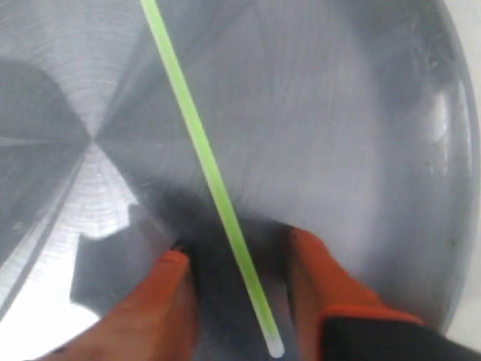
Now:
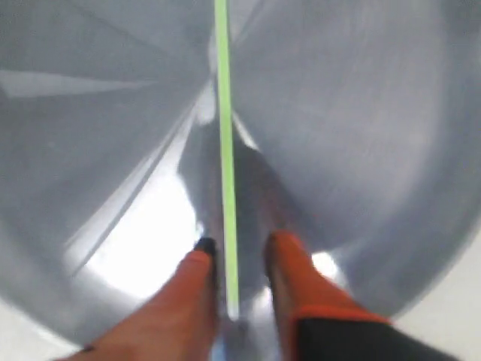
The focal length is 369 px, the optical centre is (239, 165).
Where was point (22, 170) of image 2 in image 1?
out of view
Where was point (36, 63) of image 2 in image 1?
out of view
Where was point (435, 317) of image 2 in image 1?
out of view
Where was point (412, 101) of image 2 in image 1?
[342, 168]
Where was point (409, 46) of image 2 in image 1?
[338, 101]
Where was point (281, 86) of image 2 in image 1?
[180, 143]
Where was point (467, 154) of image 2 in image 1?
[411, 237]
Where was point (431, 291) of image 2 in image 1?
out of view
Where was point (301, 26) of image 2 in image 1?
[208, 71]
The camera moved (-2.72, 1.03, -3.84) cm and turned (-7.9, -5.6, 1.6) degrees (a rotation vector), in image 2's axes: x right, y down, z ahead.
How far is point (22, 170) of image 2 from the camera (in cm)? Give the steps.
Same point in image 1: out of view, so can't triangulate
Depth by eye ≈ 17.1 cm
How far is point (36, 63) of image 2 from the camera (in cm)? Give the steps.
Same point in image 1: out of view, so can't triangulate
Depth by eye ≈ 17.0 cm
